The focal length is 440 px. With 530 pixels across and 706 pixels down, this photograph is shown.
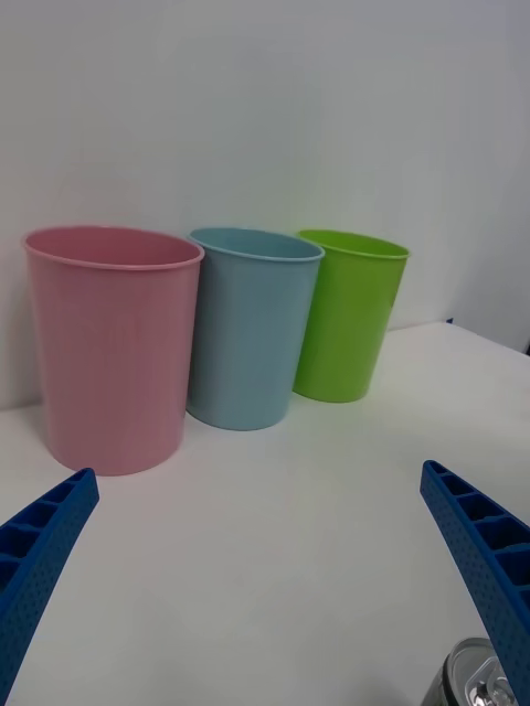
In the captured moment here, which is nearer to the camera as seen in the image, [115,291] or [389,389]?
[115,291]

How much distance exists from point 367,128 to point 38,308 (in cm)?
55.1

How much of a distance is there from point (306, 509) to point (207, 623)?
0.155 meters

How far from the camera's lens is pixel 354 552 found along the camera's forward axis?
1.316ft

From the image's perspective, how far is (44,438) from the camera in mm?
484

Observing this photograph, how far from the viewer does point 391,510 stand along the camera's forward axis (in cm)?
45.8

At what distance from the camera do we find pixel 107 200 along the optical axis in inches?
19.21

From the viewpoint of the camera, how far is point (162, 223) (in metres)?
0.540

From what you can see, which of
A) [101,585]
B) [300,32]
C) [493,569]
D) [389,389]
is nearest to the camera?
[493,569]

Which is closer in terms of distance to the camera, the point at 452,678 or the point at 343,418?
the point at 452,678

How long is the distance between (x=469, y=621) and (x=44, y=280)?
0.450m

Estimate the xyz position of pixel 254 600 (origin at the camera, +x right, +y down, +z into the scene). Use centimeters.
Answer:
(-0.7, 19.6, 34.4)

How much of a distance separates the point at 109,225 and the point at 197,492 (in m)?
0.318

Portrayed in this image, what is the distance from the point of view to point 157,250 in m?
0.489

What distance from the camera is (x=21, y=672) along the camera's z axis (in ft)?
0.920

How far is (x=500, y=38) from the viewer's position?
75.6 centimetres

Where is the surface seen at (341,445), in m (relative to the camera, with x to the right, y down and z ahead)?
(0.100, 0.115, 0.552)
